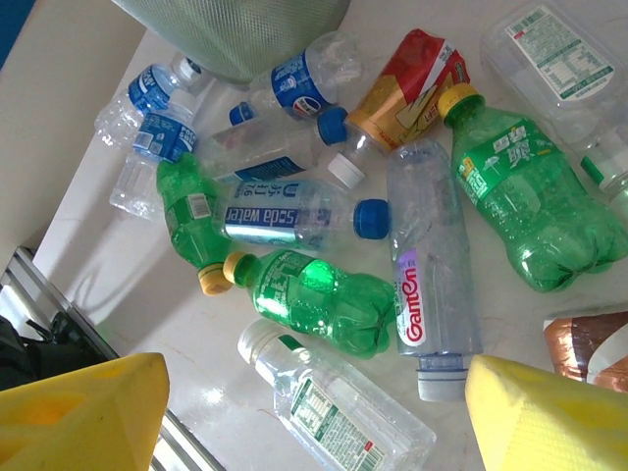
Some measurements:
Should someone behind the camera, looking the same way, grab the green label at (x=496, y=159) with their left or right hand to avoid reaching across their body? right
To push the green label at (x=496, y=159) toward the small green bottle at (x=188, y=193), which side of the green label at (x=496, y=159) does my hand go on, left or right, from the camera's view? right
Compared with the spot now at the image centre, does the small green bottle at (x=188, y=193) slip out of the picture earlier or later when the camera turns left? later
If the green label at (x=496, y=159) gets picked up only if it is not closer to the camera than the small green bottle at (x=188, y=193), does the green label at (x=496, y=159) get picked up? no
